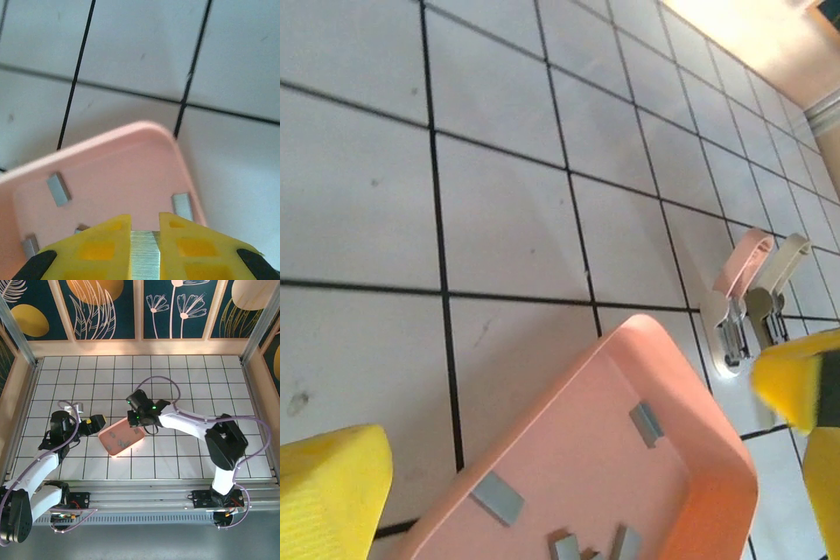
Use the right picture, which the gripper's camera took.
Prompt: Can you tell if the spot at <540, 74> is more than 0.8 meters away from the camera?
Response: no

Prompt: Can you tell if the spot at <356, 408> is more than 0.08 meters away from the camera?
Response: yes

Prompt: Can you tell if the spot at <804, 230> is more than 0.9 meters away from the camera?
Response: no

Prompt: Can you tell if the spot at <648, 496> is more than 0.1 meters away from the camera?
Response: yes

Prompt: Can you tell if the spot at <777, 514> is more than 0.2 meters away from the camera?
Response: yes

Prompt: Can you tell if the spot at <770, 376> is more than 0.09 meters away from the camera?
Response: yes

